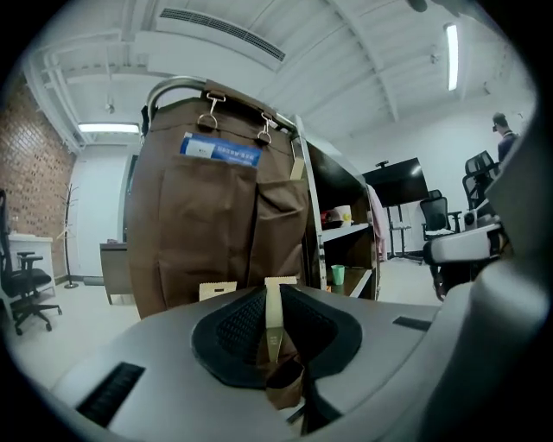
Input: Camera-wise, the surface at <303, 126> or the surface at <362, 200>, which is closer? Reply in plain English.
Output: Of the two, the surface at <303, 126> and the surface at <362, 200>, the one nearest the camera is the surface at <303, 126>.
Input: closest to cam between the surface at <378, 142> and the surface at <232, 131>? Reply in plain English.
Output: In this photo, of the surface at <378, 142> and the surface at <232, 131>, the one closer to the camera is the surface at <232, 131>.
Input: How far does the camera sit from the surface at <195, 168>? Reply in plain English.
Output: Measured from the camera, the surface at <195, 168> is 0.115 m away.
